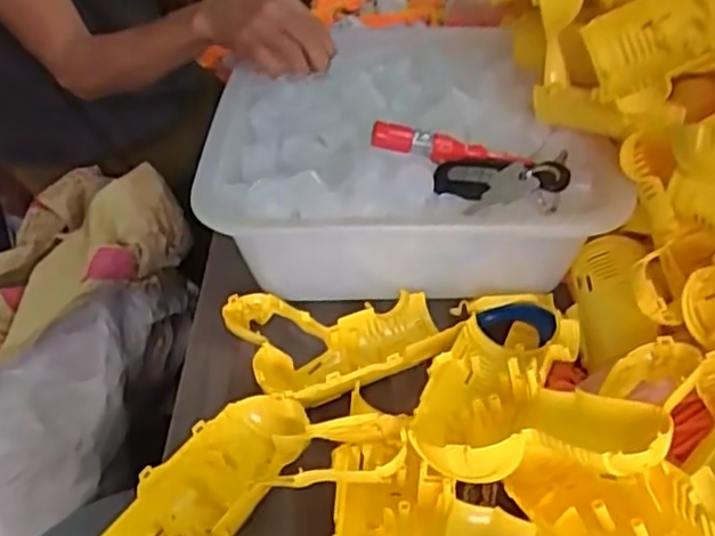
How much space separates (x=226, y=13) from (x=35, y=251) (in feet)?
1.232

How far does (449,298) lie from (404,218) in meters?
0.094

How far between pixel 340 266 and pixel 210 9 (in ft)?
1.222

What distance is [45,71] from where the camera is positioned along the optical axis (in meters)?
0.780

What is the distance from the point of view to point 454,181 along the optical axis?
485 millimetres

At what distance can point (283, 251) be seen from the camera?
46.8cm

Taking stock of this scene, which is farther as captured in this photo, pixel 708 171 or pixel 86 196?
pixel 86 196

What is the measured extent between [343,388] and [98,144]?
0.586 meters

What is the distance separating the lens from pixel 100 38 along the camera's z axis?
29.43 inches

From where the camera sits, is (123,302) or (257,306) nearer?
(257,306)

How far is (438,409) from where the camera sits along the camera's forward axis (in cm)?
39.3

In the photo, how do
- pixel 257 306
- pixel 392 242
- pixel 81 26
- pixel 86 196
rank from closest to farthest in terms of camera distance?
pixel 392 242, pixel 257 306, pixel 81 26, pixel 86 196

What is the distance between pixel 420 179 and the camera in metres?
0.491

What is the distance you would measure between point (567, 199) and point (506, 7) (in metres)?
0.392

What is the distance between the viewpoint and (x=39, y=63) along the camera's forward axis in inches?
30.43

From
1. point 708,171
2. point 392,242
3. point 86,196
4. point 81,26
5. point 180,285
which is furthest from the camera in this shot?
point 86,196

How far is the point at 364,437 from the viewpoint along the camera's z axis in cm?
37.9

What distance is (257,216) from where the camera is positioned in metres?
0.459

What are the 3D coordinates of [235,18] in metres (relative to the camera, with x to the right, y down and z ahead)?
(-0.116, -0.236, 0.684)

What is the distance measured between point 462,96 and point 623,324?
0.669ft

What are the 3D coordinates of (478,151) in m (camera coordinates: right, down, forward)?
(0.085, -0.082, 0.507)

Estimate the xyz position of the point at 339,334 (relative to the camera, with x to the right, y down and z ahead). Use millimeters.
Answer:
(-12, 44, 478)

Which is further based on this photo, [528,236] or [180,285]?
[180,285]
